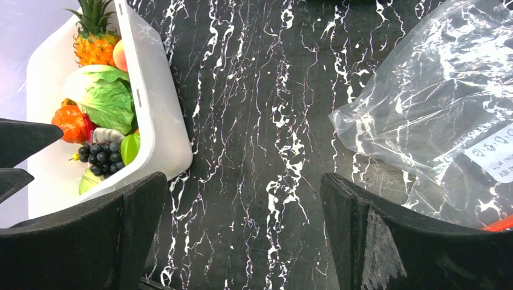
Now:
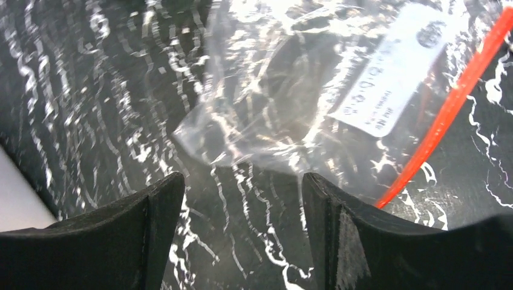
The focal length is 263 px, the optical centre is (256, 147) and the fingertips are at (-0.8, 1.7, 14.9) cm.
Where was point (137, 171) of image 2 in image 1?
[270, 132]
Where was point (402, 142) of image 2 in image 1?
out of view
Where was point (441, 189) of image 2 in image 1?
out of view
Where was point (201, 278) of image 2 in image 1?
[288, 231]
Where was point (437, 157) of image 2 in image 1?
out of view
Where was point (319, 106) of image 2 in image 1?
[451, 140]
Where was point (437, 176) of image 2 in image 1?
out of view
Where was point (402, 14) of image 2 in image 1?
out of view
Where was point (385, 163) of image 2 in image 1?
[490, 206]
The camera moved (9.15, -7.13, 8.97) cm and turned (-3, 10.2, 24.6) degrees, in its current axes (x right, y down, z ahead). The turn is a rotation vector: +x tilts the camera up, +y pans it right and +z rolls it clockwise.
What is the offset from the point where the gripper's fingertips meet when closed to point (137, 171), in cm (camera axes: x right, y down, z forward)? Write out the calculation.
Match in image 1: (270, 132)
Lens distortion: small
Without the rotation = (270, 132) rotated by (3, -10.2, -24.6) degrees = (214, 124)
Disparity in x = 214 - 137 = 77 px
Pixels from centre = 214 - 256 = -42 px
Depth = (focal length * move right - pixels from centre * move ahead) / disparity = (263 * 9.15 - (-42) * 8.97) / 77 = (2406.45 - (-376.74)) / 77 = 2783.19 / 77 = 36.1 cm
Right of the camera ~ -16.6 cm
Down from the camera ~ 3.3 cm
From the fingertips = (right, down, depth) - fingertips = (-16.6, 3.3, 36.1) - (-0.8, 1.7, 14.9) = (-15.8, 1.6, 21.2) cm
Would closing now pinch that exact spot? no
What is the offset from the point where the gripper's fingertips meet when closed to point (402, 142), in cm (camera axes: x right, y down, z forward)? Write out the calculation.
Match in image 1: out of view, so can't triangulate
Estimated depth ~ 25.4 cm
Right of the camera = (x - centre x) * depth / focal length = (402 - 256) * 25.4 / 263 = 14.1 cm
Down from the camera = (y - centre y) * depth / focal length = (142 - 147) * 25.4 / 263 = -0.5 cm
From the fingertips = (right, down, depth) - fingertips = (14.1, -0.5, 25.4) - (-0.8, 1.7, 14.9) = (14.9, -2.2, 10.5) cm
Would closing now pinch that exact spot? no
